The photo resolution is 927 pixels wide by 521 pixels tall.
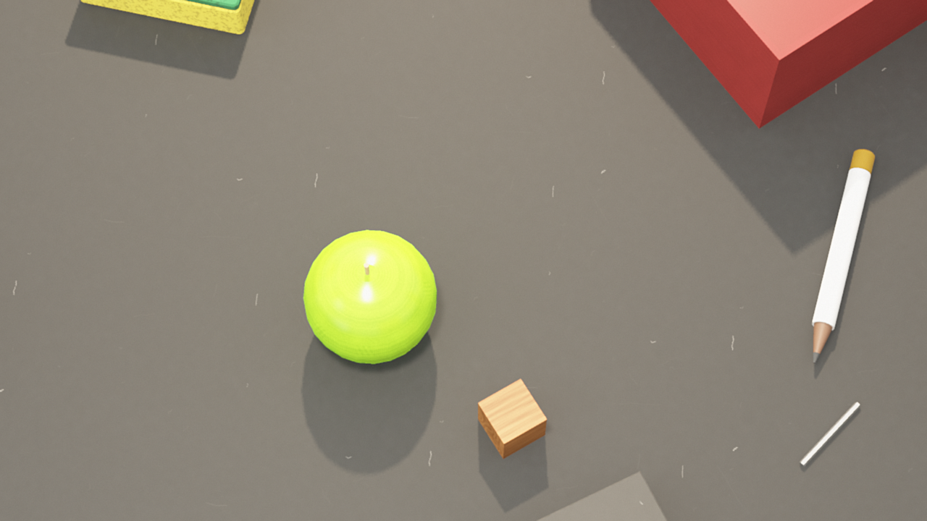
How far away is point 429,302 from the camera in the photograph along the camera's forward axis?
1010 mm

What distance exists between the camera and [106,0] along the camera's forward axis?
112.4cm

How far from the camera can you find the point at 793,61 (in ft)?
3.427

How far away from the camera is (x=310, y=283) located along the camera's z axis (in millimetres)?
1011

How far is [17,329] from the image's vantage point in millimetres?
1054

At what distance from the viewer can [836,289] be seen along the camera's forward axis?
1.049 m

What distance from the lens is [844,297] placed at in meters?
1.060

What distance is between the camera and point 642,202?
1.083m

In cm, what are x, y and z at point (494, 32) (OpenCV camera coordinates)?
(1.8, -13.2, 112.7)

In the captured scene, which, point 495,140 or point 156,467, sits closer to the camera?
point 156,467

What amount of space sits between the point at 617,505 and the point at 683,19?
291mm

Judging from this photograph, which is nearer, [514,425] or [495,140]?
[514,425]

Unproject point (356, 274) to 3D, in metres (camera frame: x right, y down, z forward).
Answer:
(-0.055, 0.007, 0.996)

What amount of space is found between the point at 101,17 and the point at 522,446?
0.357m

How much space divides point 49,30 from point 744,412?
0.454m

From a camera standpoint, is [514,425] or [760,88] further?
[760,88]

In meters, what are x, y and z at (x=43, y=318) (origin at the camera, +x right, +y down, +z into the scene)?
(-0.228, 0.031, 1.057)

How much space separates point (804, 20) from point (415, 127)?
234 mm

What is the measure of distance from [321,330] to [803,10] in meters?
0.347

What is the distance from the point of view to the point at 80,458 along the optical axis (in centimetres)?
102.5

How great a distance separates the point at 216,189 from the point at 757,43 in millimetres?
308
